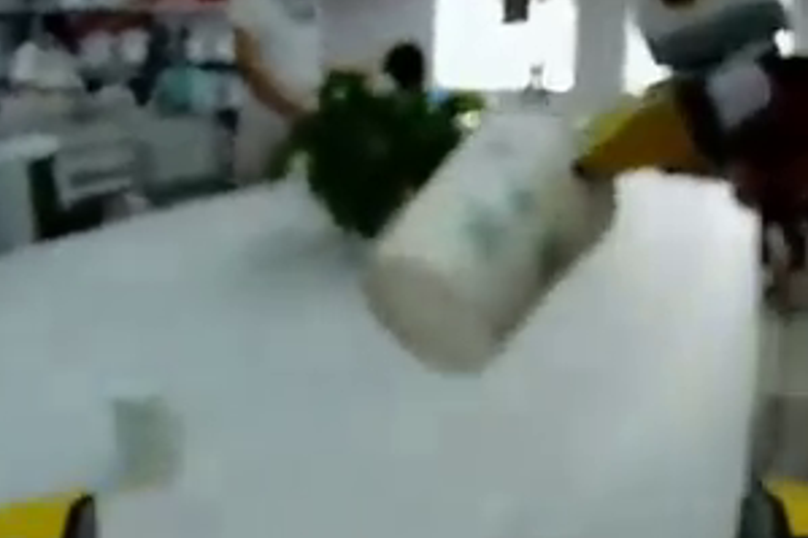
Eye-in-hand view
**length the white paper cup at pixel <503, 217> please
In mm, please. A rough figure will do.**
94

